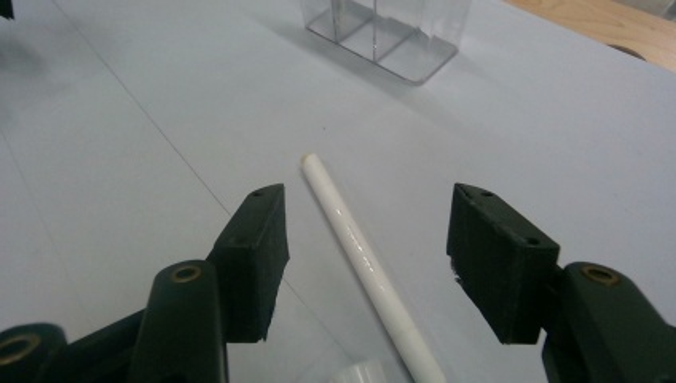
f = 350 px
### How far away from the viewer does pixel (241,351) sit? In centimeters, please.
17.2 cm

### When you look at this photo, can you tell me which of the two, pixel (348,222) or pixel (102,130), is positioned farther away from the camera that took it?
pixel (102,130)

### i need the depth for pixel (447,366)
In centimeters, please.
16.3 cm

### Which is closer to the camera if you compare the rod at (367,264) and pixel (369,53)?
the rod at (367,264)

### Which one is more in the foreground, pixel (251,246) or pixel (439,42)?
pixel (251,246)

